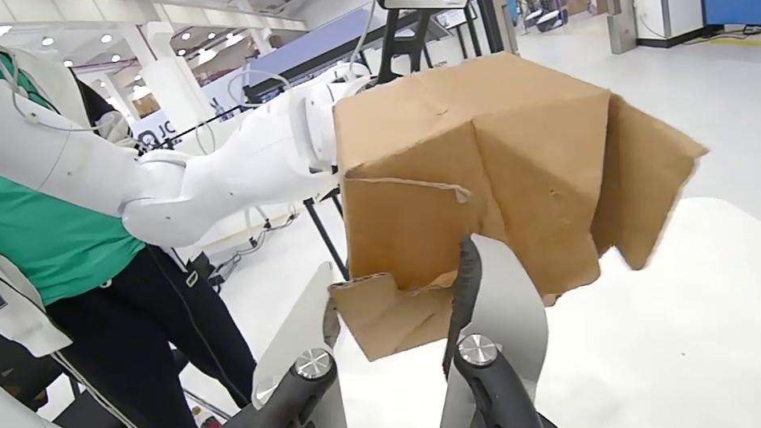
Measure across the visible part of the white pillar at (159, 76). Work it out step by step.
True size ≈ 56.5 cm
Edges: (144, 84), (186, 62)
Size in the image = √((186 - 144)² + (84 - 62)²) = 47 px
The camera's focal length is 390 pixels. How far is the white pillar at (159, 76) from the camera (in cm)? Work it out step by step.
Distance from the camera = focal length × true size / size in the image = 390 × 56.5 / 47 = 468.8 cm
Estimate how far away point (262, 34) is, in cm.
535.7
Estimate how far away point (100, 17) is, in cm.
425.8
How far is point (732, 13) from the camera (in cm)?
301.0
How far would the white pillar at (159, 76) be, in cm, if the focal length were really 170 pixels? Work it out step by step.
Distance from the camera = focal length × true size / size in the image = 170 × 56.5 / 47 = 204.4 cm
